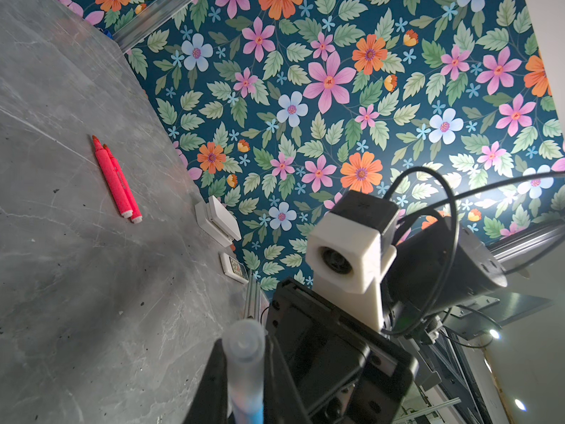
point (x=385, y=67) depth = 68.9 cm
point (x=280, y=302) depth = 18.8 cm
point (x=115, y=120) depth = 39.9 cm
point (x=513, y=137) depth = 75.7 cm
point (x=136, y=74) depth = 63.6 cm
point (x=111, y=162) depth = 31.7 cm
